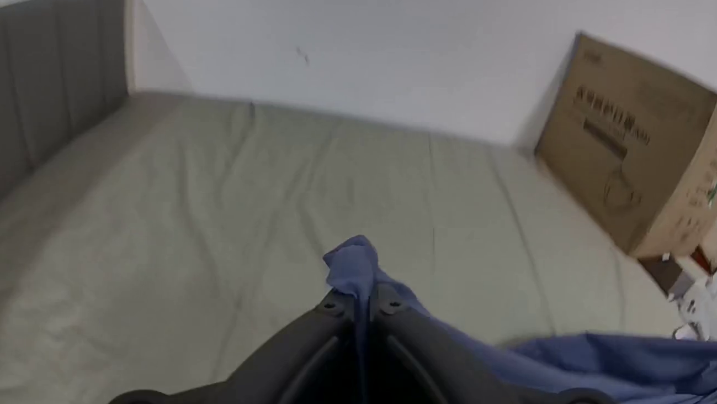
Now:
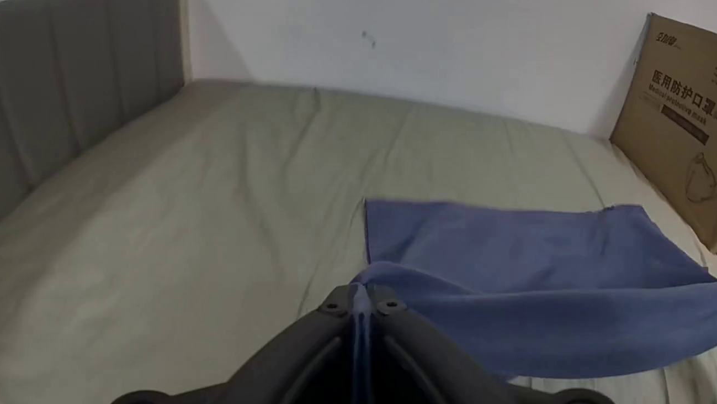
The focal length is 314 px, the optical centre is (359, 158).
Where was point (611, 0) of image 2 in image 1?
[541, 23]
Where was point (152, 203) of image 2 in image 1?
[102, 220]
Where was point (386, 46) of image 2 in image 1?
[319, 63]
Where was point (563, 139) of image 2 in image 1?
[486, 152]
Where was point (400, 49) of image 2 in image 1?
[332, 66]
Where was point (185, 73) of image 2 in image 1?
[129, 84]
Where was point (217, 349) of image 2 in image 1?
[168, 350]
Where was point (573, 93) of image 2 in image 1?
[498, 108]
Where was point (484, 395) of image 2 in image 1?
on the gripper
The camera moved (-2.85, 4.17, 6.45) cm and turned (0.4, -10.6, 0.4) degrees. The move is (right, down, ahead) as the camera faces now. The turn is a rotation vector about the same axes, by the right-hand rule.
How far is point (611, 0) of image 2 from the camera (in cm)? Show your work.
In image 1: (541, 23)
Lens distortion: too large to triangulate
Depth by eye ~ 70.9 cm
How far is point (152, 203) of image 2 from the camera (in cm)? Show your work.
In image 1: (102, 220)
Lens distortion: too large to triangulate
Depth by eye ~ 41.7 cm
